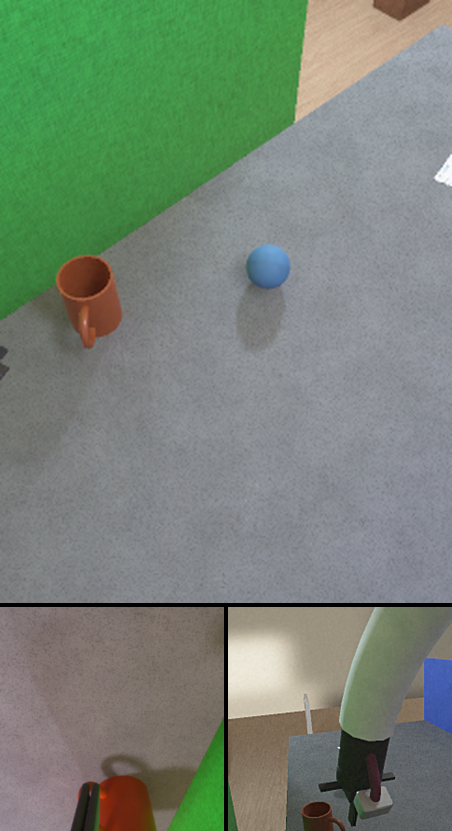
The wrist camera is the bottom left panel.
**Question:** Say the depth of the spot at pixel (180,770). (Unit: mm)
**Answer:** 285 mm

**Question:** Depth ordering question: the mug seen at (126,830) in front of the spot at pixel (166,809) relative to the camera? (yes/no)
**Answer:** yes

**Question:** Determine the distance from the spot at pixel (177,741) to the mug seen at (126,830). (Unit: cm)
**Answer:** 10 cm

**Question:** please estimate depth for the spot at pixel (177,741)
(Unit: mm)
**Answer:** 263 mm

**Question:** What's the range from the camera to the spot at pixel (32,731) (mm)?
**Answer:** 248 mm

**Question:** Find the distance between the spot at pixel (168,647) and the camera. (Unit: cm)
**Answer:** 21 cm

